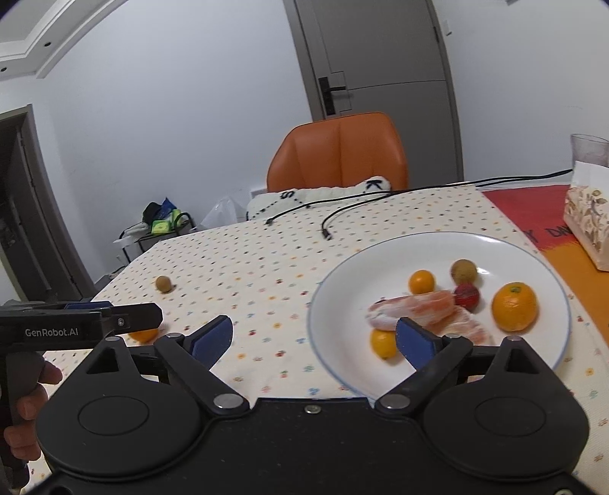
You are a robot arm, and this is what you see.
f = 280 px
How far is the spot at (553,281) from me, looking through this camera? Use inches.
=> Roughly 6.5 inches
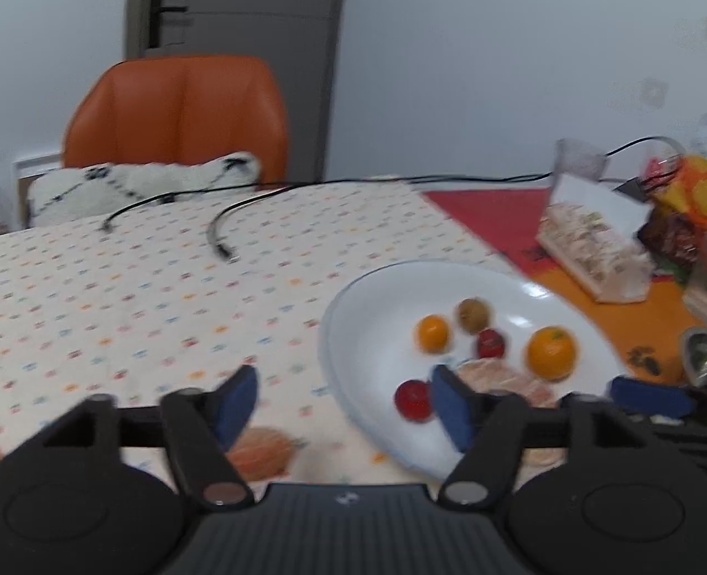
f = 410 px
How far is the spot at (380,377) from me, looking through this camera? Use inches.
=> Roughly 10.2 inches
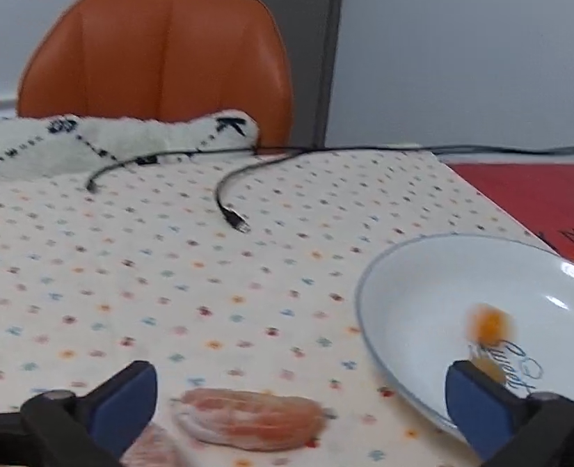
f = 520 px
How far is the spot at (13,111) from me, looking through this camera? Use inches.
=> Roughly 58.2 inches
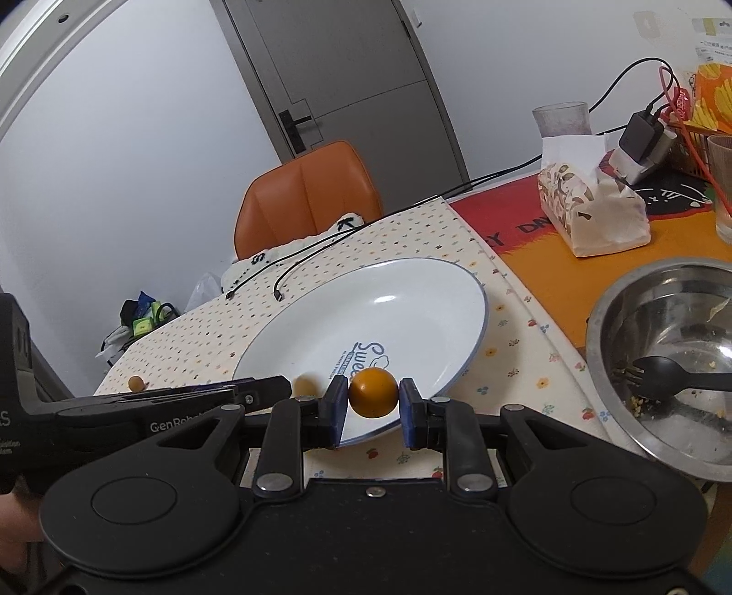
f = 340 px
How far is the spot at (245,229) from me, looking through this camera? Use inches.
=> Roughly 37.2 inches
